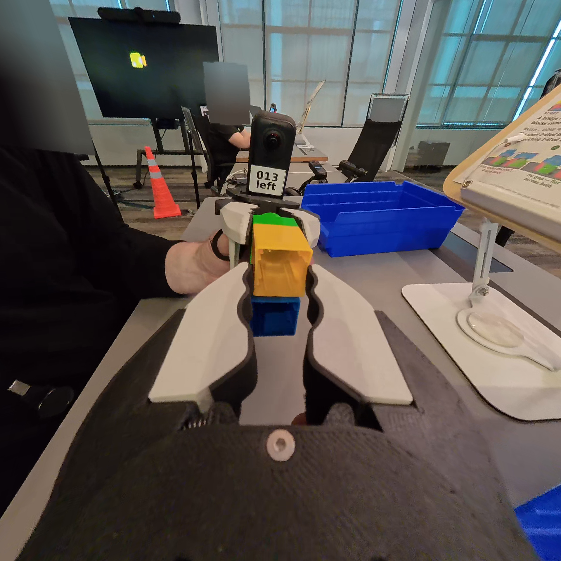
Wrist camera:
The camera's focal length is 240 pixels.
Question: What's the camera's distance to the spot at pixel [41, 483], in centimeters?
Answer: I'd estimate 19.1 cm.

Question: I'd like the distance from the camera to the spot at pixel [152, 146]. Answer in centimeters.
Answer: That's 449.6 cm.

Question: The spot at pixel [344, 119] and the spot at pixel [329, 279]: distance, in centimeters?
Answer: I'd say 572.6 cm.

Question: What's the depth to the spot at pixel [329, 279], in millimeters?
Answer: I'd say 113 mm.

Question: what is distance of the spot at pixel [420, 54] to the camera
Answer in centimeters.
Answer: I'd estimate 393.9 cm.

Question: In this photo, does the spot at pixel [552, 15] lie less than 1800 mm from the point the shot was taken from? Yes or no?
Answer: no

